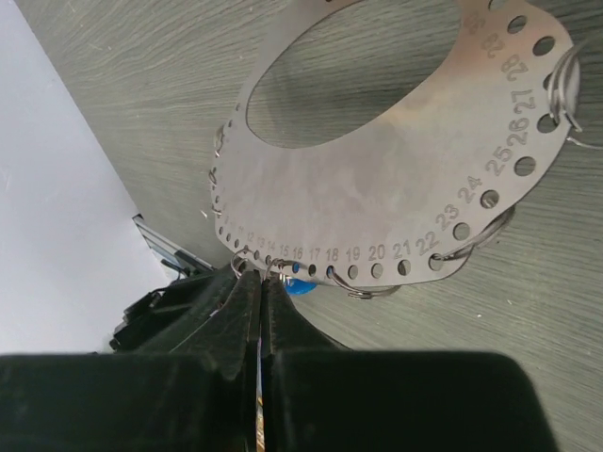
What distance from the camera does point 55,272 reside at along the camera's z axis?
2.377 feet

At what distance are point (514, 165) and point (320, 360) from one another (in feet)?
0.298

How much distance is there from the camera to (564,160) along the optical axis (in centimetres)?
13.8

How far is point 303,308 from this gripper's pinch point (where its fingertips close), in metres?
0.242

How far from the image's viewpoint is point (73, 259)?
74.2 cm

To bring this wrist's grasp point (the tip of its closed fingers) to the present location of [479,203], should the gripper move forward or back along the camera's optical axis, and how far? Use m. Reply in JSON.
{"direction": "back", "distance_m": 0.040}

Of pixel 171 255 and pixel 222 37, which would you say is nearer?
pixel 222 37

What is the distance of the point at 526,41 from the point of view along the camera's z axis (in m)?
0.106

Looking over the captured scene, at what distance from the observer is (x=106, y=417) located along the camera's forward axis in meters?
0.029

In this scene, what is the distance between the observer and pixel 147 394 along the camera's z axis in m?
0.031

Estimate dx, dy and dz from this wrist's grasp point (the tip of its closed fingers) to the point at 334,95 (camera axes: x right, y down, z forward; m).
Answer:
(0.030, -0.082, 0.048)

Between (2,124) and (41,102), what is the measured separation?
72 millimetres

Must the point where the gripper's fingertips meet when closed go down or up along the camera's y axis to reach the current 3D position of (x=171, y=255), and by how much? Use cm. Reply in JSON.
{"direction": "down", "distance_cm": 3.1}

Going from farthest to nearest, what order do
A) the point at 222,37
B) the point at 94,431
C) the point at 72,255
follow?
the point at 72,255 → the point at 222,37 → the point at 94,431

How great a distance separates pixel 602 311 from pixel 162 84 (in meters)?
0.324

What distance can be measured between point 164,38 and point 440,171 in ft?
0.813

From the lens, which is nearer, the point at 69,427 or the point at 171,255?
the point at 69,427

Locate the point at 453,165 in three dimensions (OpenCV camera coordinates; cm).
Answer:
(4.2, -1.7, 11.6)

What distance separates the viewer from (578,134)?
0.131 metres

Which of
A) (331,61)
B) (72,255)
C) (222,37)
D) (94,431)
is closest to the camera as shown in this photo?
(94,431)

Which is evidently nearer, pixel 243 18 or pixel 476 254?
pixel 476 254

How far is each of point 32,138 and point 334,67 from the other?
674 mm

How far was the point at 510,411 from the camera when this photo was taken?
0.032 metres

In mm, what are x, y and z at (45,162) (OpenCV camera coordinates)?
(-448, -112, 678)

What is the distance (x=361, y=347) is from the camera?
1.107ft

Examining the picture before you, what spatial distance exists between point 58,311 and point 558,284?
0.820m

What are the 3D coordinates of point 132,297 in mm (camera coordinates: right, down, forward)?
(-358, 151, 834)
